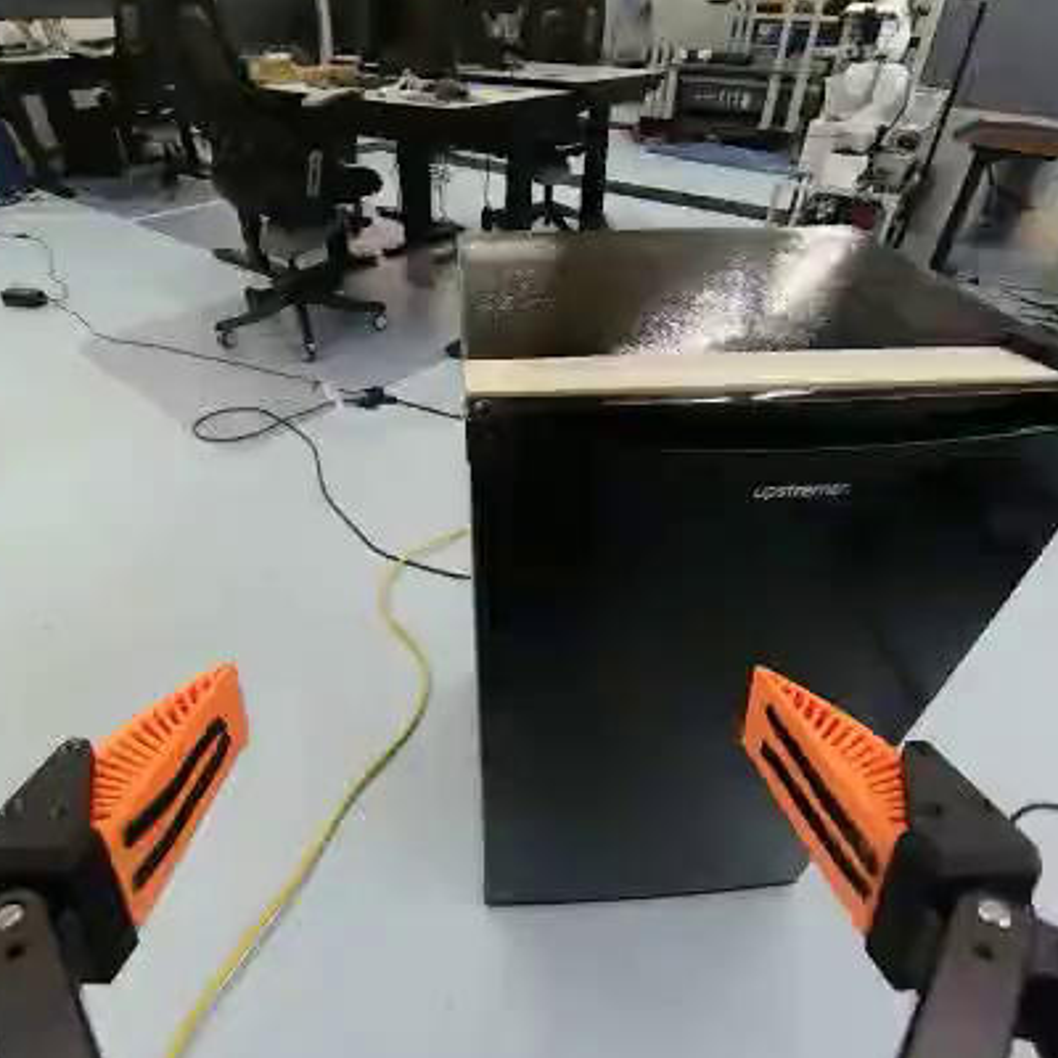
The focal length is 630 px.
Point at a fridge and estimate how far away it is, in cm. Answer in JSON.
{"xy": [710, 646], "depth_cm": 54.2}
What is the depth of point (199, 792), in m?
0.15
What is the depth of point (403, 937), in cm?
86.6
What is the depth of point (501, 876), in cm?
83.4
